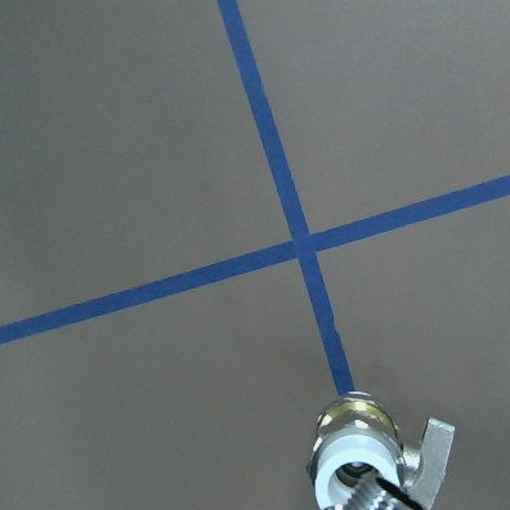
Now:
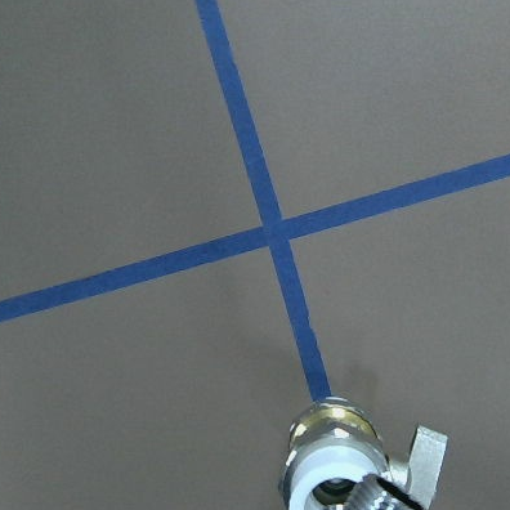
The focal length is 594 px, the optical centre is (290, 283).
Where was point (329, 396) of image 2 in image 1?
[352, 390]
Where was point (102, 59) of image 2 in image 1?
[149, 94]
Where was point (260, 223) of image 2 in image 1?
[290, 237]
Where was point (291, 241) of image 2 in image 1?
[318, 253]
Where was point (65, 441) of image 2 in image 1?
[121, 429]
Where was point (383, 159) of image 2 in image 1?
[399, 179]
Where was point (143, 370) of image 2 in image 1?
[188, 367]
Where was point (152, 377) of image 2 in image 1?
[196, 374]
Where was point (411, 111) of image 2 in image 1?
[425, 135]
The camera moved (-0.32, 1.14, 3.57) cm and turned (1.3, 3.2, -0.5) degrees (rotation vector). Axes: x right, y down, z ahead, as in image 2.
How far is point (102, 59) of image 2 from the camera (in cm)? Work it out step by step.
Same point in image 1: (149, 94)
Lens distortion: small
With the camera's turn undone = (149, 94) rotated by (-1.3, -3.2, 0.5) degrees = (116, 105)
Shift in y = 105 - 59 = 46 px
Pixels from centre = 105 - 283 = -178 px
Depth = (focal length * move down - pixels from centre * move ahead) / shift = (594 * 1.14 - (-178) * 3.57) / 46 = (677.16 - (-635.46)) / 46 = 1312.62 / 46 = 28.5 cm
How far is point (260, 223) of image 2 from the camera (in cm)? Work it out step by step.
Same point in image 1: (290, 237)
Lens distortion: small
With the camera's turn undone = (290, 237) rotated by (-1.3, -3.2, 0.5) degrees = (257, 250)
Shift in y = 250 - 223 = 27 px
Pixels from centre = 250 - 283 = -33 px
Depth = (focal length * move down - pixels from centre * move ahead) / shift = (594 * 1.14 - (-33) * 3.57) / 27 = (677.16 - (-117.81)) / 27 = 794.97 / 27 = 29.4 cm
